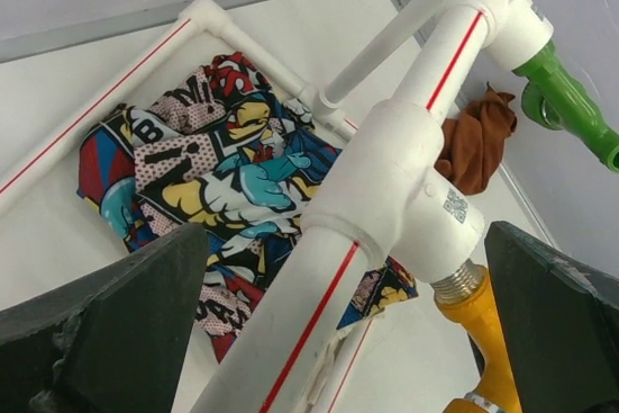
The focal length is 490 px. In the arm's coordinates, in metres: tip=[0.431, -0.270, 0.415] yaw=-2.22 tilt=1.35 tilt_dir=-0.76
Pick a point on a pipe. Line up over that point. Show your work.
Pipe: pixel (251, 396)
Spot straight below the gripper: (333, 236)
Gap right in the picture ≈ -0.024 m
Gap up in the picture ≈ -0.047 m
Picture right, in the arm's axes = (cos(yaw), sin(yaw)) = (cos(-2.22), sin(-2.22)) = (-0.605, -0.797)
Picture up, in the arm's axes = (-sin(yaw), cos(yaw)) = (0.797, -0.605)
Move = gap right · picture right + gap up · picture up = -0.024 · (-0.605, -0.797) + (-0.047) · (0.797, -0.605) = (-0.023, 0.048) m
Target = tip + move = (0.431, -0.270) + (-0.023, 0.048) = (0.408, -0.222) m
Distance to move = √((-0.023)² + 0.048²) = 0.053 m
Lined up before moving (within 0.02 m)? 0.053 ≥ 0.02, so no
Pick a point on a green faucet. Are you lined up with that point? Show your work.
Green faucet: pixel (557, 105)
Spot straight below the gripper: (333, 236)
Gap right in the picture ≈ 0.158 m
Gap up in the picture ≈ 0.110 m
Picture right, in the arm's axes = (cos(yaw), sin(yaw)) = (cos(-2.22), sin(-2.22)) = (-0.605, -0.797)
Picture up, in the arm's axes = (-sin(yaw), cos(yaw)) = (0.797, -0.605)
Move = gap right · picture right + gap up · picture up = 0.158 · (-0.605, -0.797) + 0.110 · (0.797, -0.605) = (-0.008, -0.192) m
Target = tip + move = (0.431, -0.270) + (-0.008, -0.192) = (0.423, -0.462) m
Distance to move = √((-0.008)² + (-0.192)²) = 0.192 m
Lined up (within 0.02 m)? 0.192 ≥ 0.02, so no
